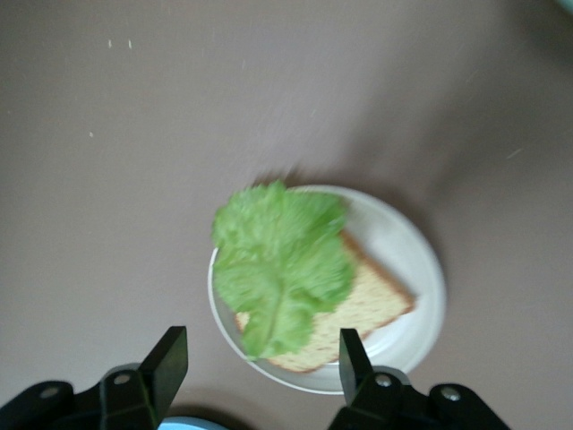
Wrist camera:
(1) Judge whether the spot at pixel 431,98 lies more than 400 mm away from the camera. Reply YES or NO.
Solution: NO
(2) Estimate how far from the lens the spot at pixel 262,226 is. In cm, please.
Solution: The spot at pixel 262,226 sits about 27.4 cm away.
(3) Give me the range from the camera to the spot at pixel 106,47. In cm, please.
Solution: I'd say 29.7 cm.
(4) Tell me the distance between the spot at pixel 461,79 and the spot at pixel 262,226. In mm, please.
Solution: roughly 181 mm
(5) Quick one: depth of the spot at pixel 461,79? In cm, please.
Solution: 24.5 cm.
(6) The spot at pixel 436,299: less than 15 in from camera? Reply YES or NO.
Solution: YES
